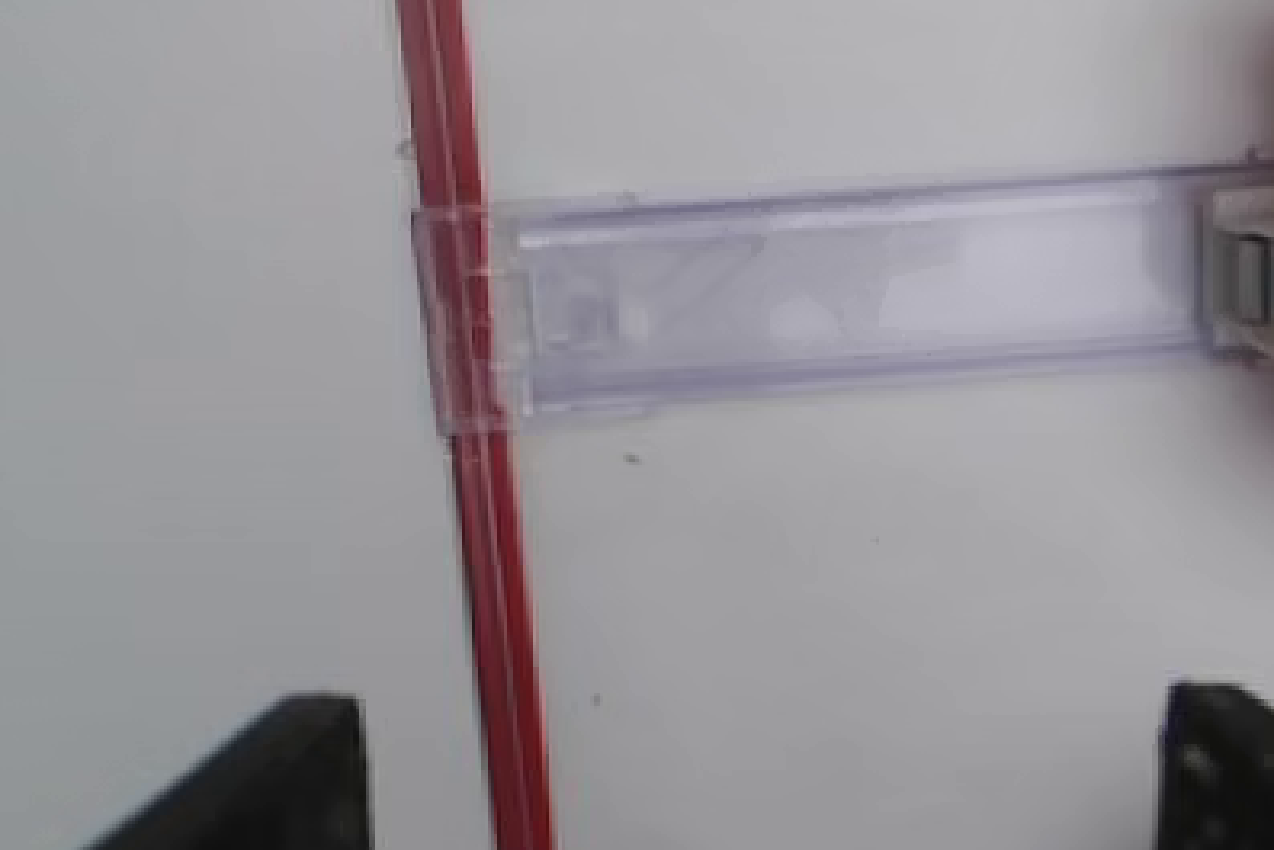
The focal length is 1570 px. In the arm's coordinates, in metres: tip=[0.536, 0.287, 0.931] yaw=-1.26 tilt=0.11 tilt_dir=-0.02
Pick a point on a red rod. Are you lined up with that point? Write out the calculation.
Red rod: pixel (505, 681)
Spot straight below the gripper: (718, 360)
Offset right in the image ~ -0.039 m
Offset up in the image ~ -0.060 m
Image right, in the arm's axes = (cos(yaw), sin(yaw)) = (cos(-1.26), sin(-1.26)) = (0.306, -0.952)
Image up, in the arm's axes = (-sin(yaw), cos(yaw)) = (0.952, 0.306)
Move = offset right * image right + offset up * image up = -0.039 * (0.306, -0.952) + (-0.060) * (0.952, 0.306) = (-0.069, 0.019) m
New position = tip + move = (0.536, 0.287) + (-0.069, 0.019) = (0.467, 0.306) m
Distance to move = sqrt((-0.069)**2 + 0.019**2) = 0.072 m
Lined up (within 0.02 m)? 0.072 >= 0.02, so no
